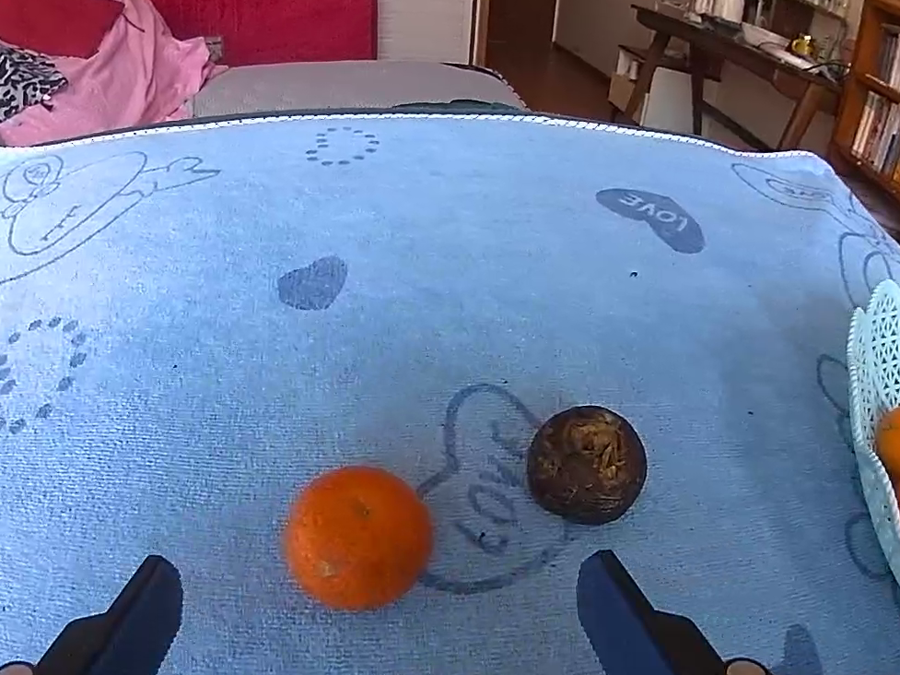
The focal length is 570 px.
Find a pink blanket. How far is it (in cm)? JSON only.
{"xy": [142, 76], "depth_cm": 130.1}
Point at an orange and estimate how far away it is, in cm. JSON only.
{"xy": [356, 535], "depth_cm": 14.0}
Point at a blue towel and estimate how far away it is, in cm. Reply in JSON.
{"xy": [106, 356], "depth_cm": 21.5}
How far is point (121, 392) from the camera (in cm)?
20.3
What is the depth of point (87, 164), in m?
0.343
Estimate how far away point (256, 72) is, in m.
1.787
